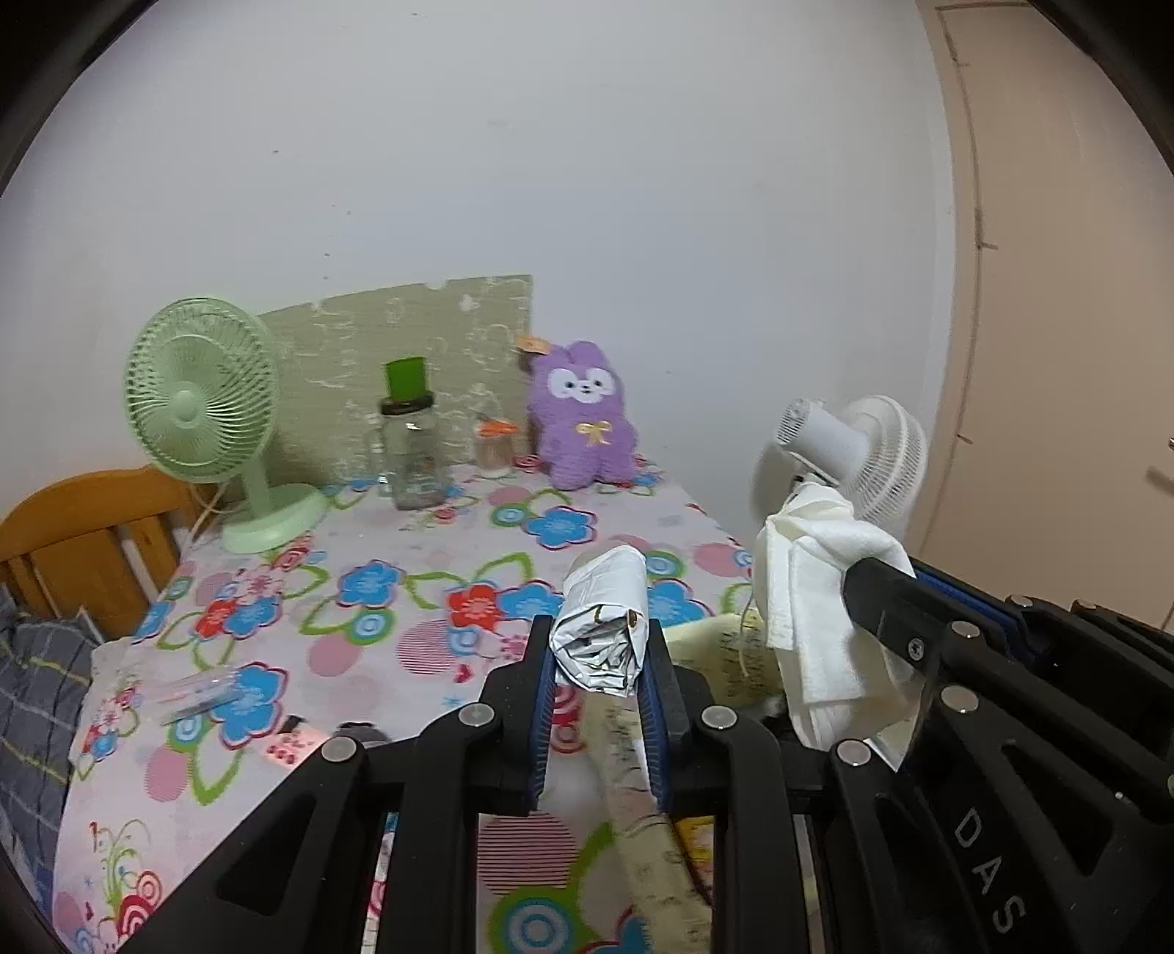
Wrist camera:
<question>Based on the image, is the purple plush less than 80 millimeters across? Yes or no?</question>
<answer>No</answer>
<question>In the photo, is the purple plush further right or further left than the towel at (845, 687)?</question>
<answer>Left</answer>
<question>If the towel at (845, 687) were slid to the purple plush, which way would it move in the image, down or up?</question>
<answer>Up</answer>
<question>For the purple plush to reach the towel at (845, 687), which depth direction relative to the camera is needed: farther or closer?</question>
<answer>Closer</answer>
